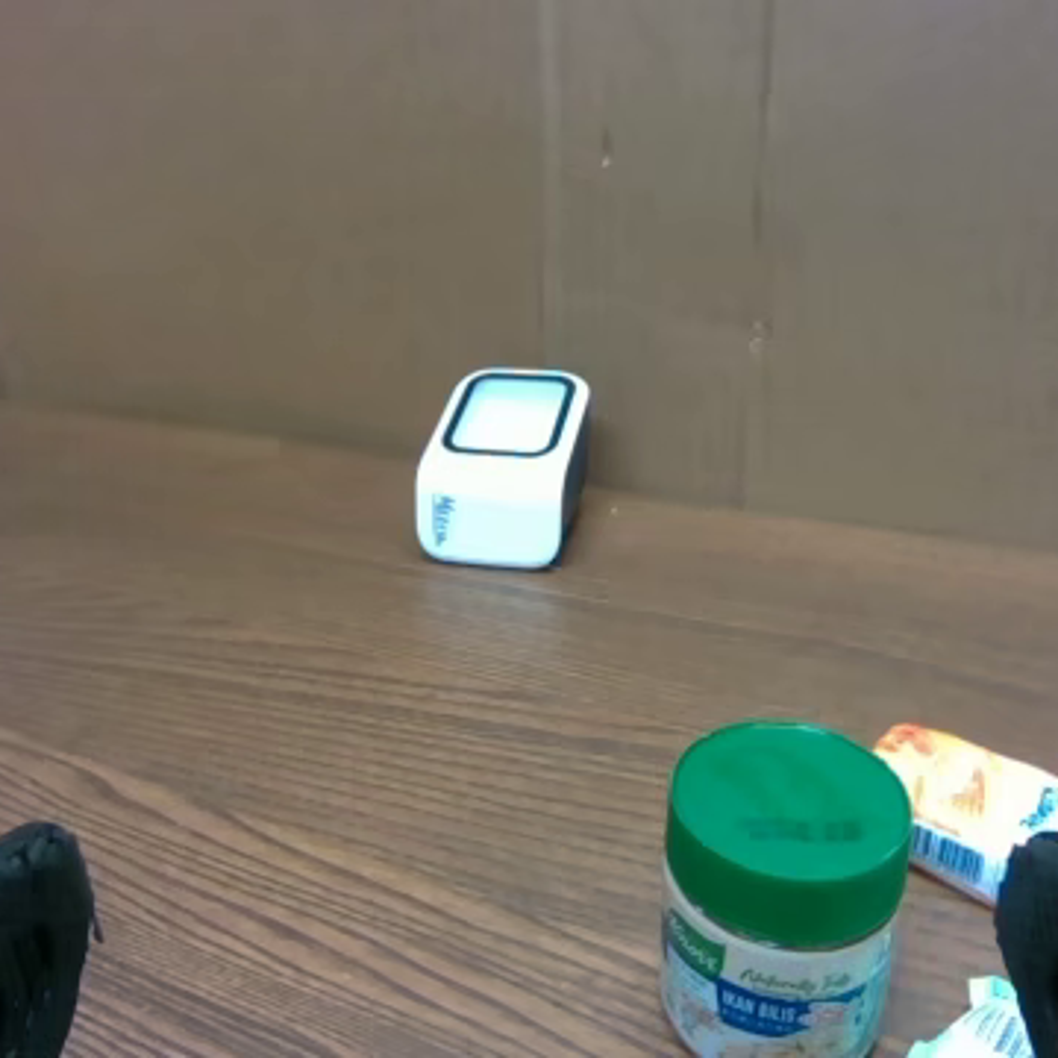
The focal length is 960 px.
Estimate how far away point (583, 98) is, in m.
0.59
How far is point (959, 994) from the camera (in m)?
0.30
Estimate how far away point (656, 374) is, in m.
0.64
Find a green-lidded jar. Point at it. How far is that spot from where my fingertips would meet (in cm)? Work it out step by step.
Where the fingertips would meet: pixel (550, 875), depth ≈ 9.5 cm
Green-lidded jar: pixel (786, 803), depth ≈ 25.8 cm
Ahead = object depth - fingertip depth = 25.8 - 9.5 = 16.3 cm
Right of the fingertips ≈ 6.3 cm
Down from the fingertips ≈ 4.1 cm
Distance = √(ahead² + right² + down²) = √(16.3² + 6.3² + 4.1²) = 17.9 cm
